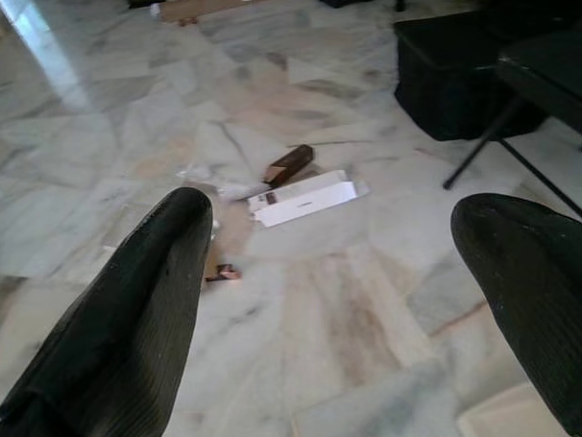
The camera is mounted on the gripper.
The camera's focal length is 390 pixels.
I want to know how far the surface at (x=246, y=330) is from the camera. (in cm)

Estimated at 88.0 centimetres.

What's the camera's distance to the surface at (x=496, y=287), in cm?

Roughly 8.7 centimetres from the viewpoint.

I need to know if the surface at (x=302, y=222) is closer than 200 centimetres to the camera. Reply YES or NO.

YES

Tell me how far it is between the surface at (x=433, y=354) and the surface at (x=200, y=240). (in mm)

The distance is about 814 millimetres.

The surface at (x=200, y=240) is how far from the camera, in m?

0.091 metres from the camera.

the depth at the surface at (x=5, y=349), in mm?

Looks like 933 millimetres.

